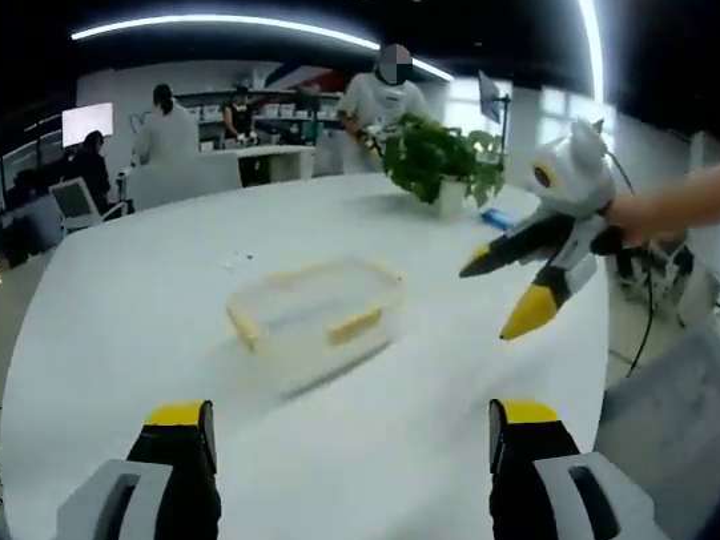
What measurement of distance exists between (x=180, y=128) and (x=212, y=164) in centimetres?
131.3

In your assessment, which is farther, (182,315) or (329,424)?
(182,315)

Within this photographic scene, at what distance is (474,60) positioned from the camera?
12.566 ft

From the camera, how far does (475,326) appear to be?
36.0cm

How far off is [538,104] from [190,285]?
571.9 cm

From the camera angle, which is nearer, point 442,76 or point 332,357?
point 332,357

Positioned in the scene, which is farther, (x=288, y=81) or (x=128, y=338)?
(x=288, y=81)

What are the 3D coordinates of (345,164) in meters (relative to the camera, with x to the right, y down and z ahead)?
(-0.086, -0.642, 1.635)

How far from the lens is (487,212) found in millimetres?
820

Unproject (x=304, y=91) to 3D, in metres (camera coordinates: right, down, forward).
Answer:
(-0.796, -2.609, 3.468)

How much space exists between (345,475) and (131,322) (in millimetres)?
339

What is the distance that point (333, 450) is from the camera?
0.652ft

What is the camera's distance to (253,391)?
0.795 ft

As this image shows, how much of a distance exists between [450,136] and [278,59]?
16.764 ft

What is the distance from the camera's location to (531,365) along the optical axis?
0.294 m

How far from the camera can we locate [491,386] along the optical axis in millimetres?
267

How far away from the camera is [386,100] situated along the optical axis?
147.4 cm
